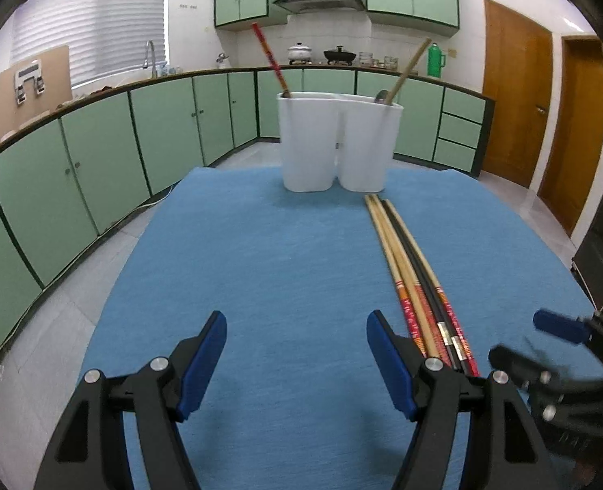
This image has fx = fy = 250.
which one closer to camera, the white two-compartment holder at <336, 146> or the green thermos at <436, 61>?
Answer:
white two-compartment holder
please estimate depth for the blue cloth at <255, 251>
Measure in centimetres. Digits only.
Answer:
22.8
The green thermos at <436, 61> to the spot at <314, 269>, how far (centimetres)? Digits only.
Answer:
222.5
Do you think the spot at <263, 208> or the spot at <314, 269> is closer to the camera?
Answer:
spot at <314, 269>
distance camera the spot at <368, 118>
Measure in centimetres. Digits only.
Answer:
25.6
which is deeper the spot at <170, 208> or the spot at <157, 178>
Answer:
spot at <157, 178>
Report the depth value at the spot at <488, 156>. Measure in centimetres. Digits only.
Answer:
201.4
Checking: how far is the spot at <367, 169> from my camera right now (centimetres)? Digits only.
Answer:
30.3
